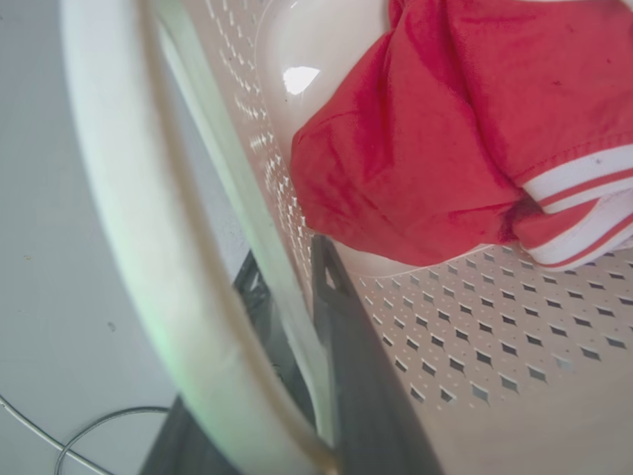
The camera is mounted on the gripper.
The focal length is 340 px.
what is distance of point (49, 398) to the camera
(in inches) 18.5
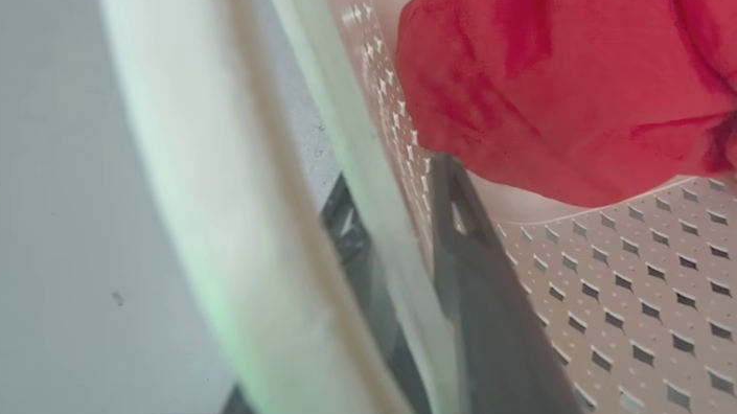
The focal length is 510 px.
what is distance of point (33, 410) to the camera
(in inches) 19.8
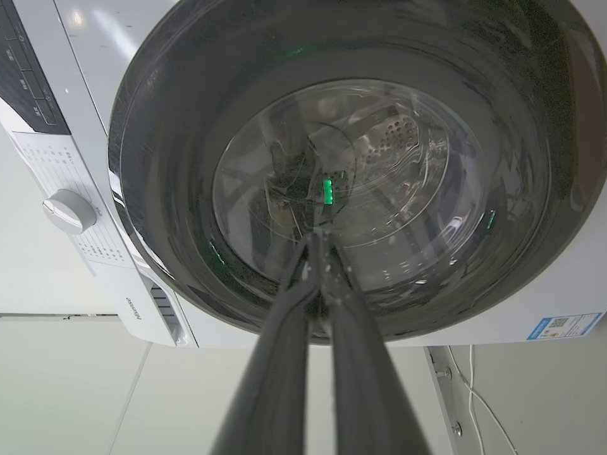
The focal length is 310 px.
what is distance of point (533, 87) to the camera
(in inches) 9.2
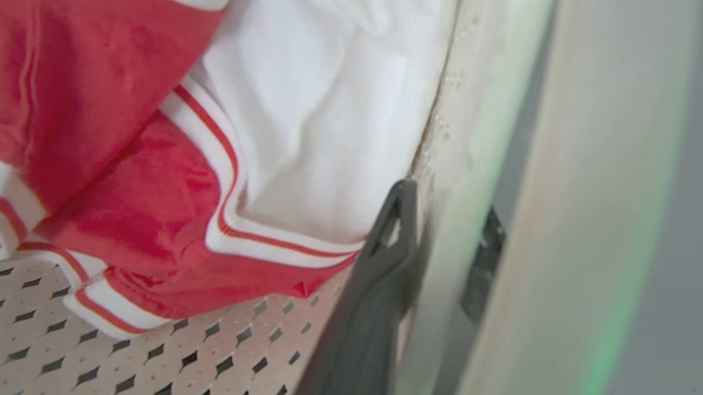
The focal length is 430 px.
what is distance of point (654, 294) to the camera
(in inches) 13.9
